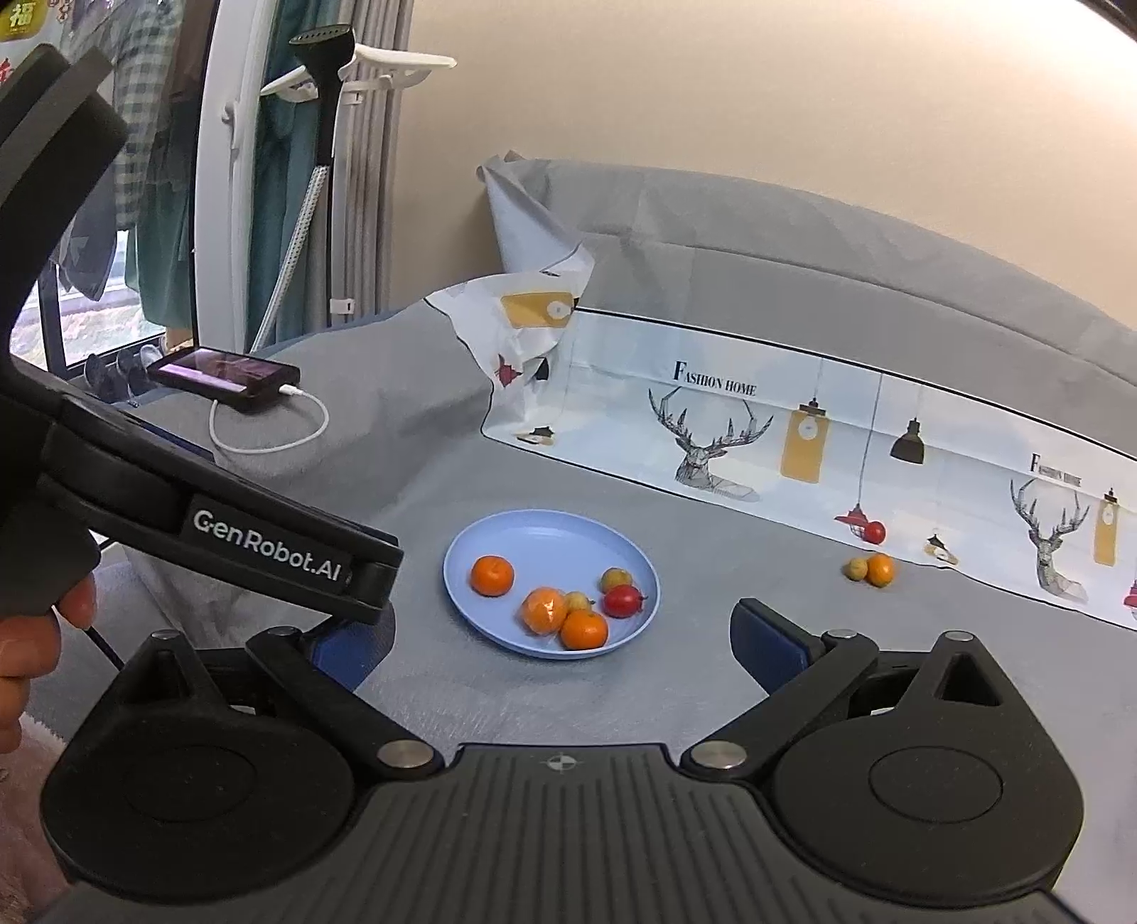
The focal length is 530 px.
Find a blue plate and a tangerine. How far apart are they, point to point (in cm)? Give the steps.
Blue plate: pixel (558, 550), depth: about 52.4 cm
Tangerine: pixel (491, 576), depth: about 45.0 cm
Offset in the image plane: about 5.8 cm
Depth offset = 52.4 - 45.0 = 7.4 cm
Straight-line distance = sqrt(offset in the image plane^2 + depth offset^2) = sqrt(5.8^2 + 7.4^2) = 9.4 cm
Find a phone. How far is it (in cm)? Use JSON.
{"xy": [246, 383], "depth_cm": 38.8}
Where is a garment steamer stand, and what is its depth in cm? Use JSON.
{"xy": [325, 49], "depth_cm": 56.3}
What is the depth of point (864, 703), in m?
0.08
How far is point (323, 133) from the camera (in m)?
0.68
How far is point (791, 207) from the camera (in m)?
0.66
